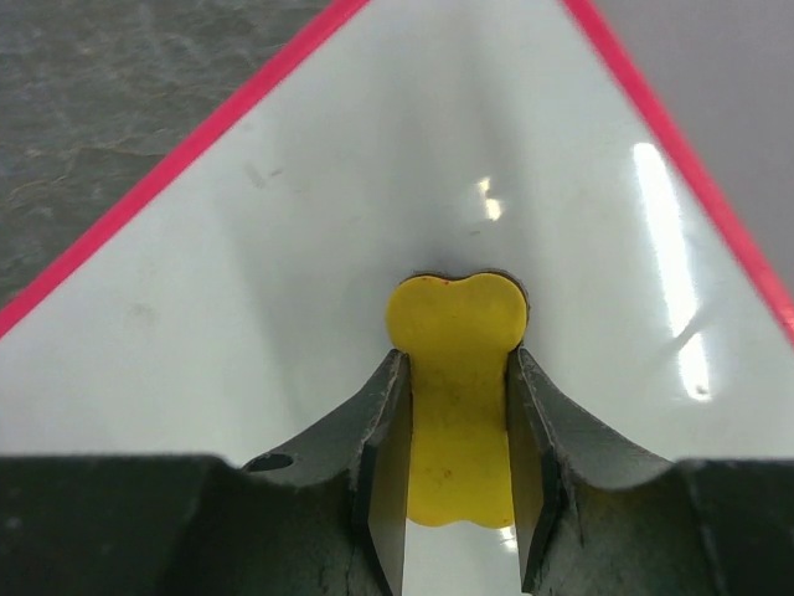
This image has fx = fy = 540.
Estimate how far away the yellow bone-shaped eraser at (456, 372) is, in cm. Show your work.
True size: about 6.3 cm
Edge pixels: (456, 281), (456, 520)
Size in the image = 520 - 281 = 239 px
Distance = focal length * true size / size in the image = 540 * 6.3 / 239 = 14.2 cm
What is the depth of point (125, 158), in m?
0.25
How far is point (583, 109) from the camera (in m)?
0.13
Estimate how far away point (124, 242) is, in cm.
15.3
